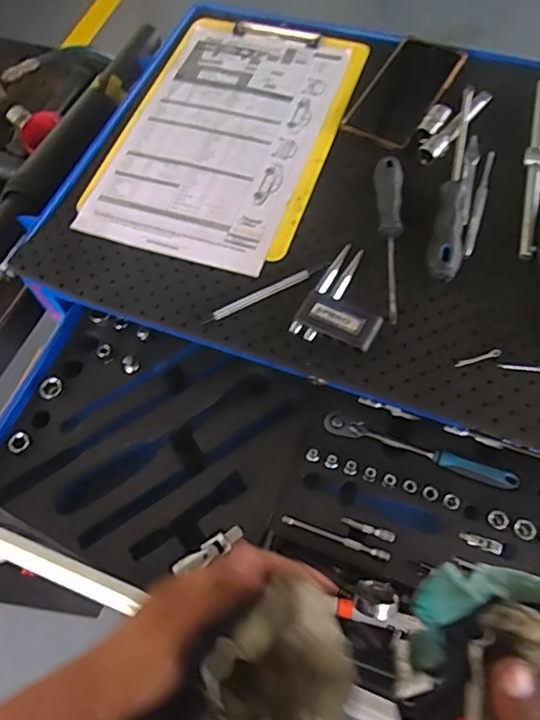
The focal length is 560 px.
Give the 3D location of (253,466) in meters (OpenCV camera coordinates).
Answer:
(-0.017, 0.104, 0.547)

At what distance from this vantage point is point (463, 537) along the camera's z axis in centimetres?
50.9

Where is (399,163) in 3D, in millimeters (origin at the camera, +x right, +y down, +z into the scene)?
(135, -204, 577)

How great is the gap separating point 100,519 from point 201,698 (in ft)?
0.864

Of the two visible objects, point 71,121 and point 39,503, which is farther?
point 71,121

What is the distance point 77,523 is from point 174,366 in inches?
7.25

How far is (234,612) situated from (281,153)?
18.75 inches

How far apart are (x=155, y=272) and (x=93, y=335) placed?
119mm

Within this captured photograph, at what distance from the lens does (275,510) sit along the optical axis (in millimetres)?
524

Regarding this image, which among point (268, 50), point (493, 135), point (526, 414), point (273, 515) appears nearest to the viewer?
point (526, 414)

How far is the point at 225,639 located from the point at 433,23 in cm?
239.4

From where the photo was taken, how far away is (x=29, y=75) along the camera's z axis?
873 millimetres

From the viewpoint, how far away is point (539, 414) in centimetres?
46.9

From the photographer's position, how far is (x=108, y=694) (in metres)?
0.307

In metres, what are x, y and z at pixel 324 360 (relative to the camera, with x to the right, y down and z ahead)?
(0.050, 0.000, 0.505)

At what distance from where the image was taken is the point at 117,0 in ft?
7.235

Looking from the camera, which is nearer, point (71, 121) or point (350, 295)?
point (350, 295)

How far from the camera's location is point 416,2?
83.46 inches

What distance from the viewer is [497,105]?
0.620 metres

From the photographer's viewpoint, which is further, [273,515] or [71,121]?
[71,121]

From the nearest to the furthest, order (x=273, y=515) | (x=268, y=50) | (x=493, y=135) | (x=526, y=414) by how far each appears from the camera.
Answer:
(x=526, y=414)
(x=273, y=515)
(x=493, y=135)
(x=268, y=50)

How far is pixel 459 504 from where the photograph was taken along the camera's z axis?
513 mm

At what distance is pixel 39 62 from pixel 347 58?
19.76 inches
